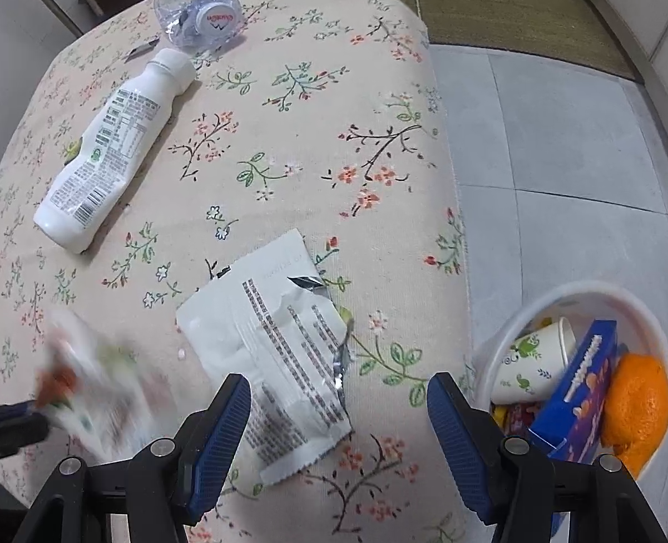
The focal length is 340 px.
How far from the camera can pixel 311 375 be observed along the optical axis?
0.140m

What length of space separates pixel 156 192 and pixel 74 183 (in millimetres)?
67

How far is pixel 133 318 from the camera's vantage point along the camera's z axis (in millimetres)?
175

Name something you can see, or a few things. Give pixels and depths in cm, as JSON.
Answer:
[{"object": "torn wrapper", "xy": [277, 357], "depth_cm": 14.1}]

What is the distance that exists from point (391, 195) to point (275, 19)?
0.201 metres

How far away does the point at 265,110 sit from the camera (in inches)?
7.61

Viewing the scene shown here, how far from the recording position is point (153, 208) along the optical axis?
19.3cm

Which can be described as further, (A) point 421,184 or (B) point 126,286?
(B) point 126,286

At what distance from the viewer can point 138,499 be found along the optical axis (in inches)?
1.97

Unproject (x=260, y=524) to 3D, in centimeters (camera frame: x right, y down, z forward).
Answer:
(-3.6, 12.2, 13.1)

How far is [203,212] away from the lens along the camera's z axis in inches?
7.17

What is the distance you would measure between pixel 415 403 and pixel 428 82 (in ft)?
0.620

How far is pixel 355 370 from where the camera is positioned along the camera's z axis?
14.2 cm

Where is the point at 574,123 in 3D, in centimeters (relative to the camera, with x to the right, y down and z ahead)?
(38.0, -24.3, 41.2)

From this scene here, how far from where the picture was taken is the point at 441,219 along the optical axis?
159 millimetres

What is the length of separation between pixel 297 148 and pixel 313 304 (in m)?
0.089

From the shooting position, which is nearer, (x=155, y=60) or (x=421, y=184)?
(x=421, y=184)

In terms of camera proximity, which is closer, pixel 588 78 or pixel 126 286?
pixel 126 286
